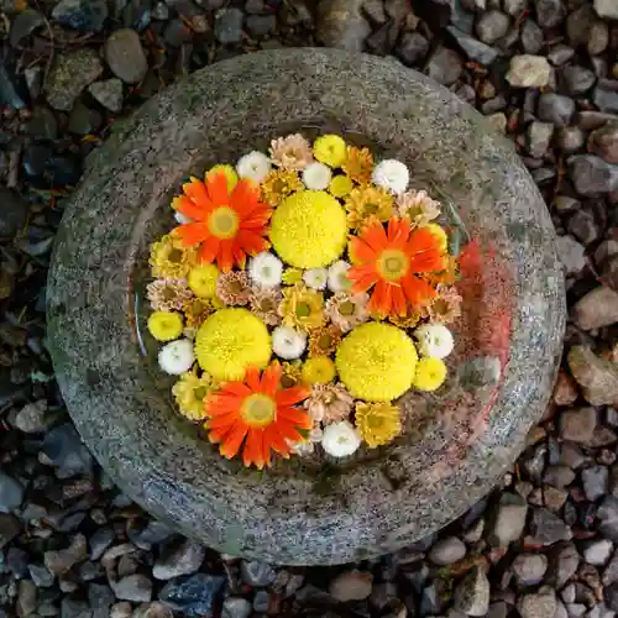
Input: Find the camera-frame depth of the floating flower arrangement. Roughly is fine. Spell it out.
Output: One thousand one hundred ten millimetres.
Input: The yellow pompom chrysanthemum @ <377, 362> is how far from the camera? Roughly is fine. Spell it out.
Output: One thousand ninety-four millimetres.
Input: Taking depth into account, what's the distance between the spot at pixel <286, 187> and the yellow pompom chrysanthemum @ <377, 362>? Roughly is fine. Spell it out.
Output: One hundred fifty-five millimetres.
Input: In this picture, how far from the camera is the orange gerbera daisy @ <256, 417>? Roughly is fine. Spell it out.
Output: One thousand one hundred six millimetres.
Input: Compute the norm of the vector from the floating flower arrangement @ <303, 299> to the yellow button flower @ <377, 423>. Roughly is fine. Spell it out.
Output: One hundred twelve millimetres.
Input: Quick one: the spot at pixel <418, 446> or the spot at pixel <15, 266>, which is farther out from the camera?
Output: The spot at pixel <15, 266>.
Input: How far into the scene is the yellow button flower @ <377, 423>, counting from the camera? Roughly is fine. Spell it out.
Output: One thousand one hundred twenty-one millimetres.
